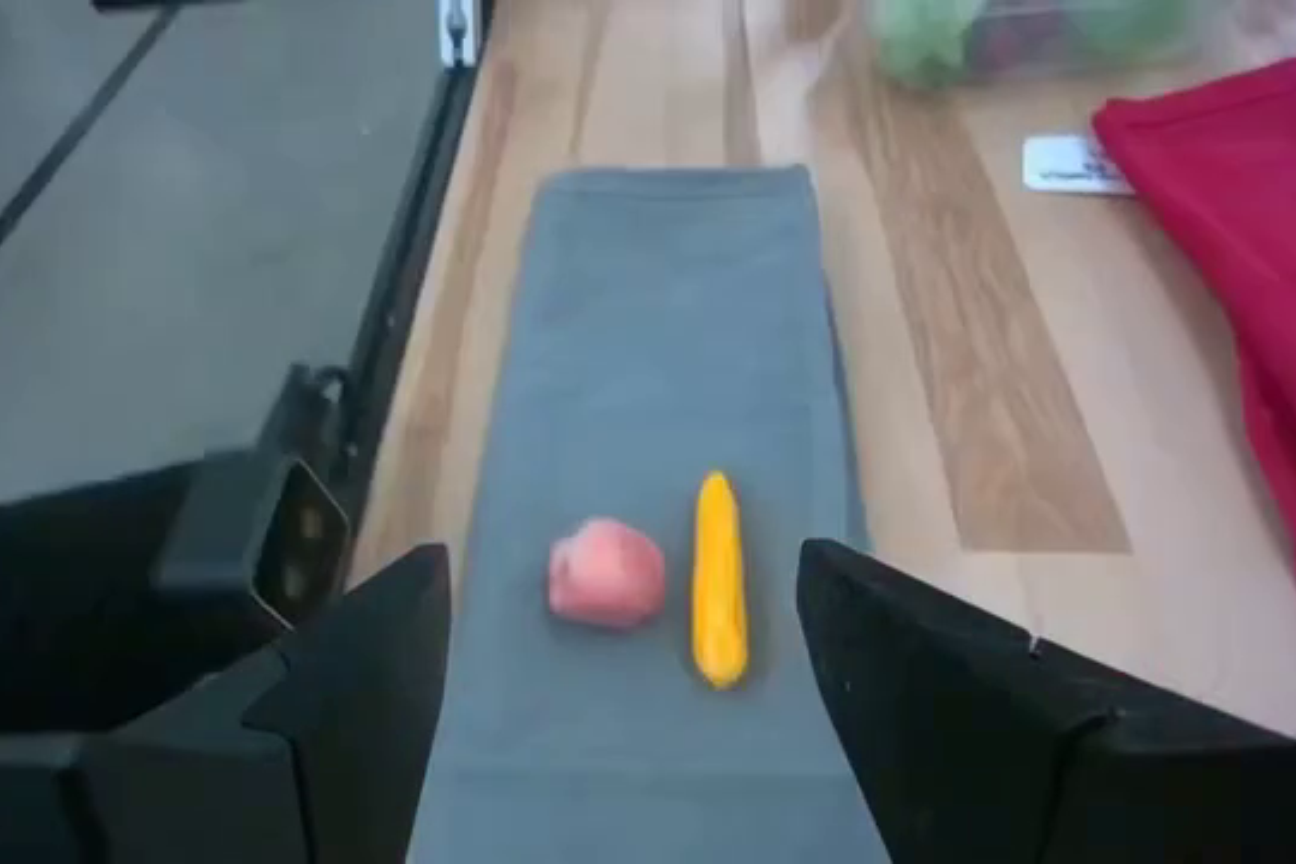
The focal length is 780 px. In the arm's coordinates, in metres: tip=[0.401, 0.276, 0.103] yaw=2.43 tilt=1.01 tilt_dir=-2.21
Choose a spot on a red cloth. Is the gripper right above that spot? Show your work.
Red cloth: at (1208, 145)
Going straight down, the gripper lands at: (642, 762)
Gap right in the image: about 0.231 m
Gap up in the image: about 0.216 m
Image right, in the arm's axes = (cos(yaw), sin(yaw)) = (cos(2.43), sin(2.43)) = (-0.757, 0.653)
Image up, in the arm's axes = (-sin(yaw), cos(yaw)) = (-0.653, -0.757)
Move = gap right * image right + gap up * image up = 0.231 * (-0.757, 0.653) + 0.216 * (-0.653, -0.757) = (-0.316, -0.013) m
New position = tip + move = (0.401, 0.276) + (-0.316, -0.013) = (0.085, 0.263) m
Distance to move = sqrt((-0.316)^2 + (-0.013)^2) = 0.316 m
Lined up (within 0.02 m)? 0.316 >= 0.02, so no
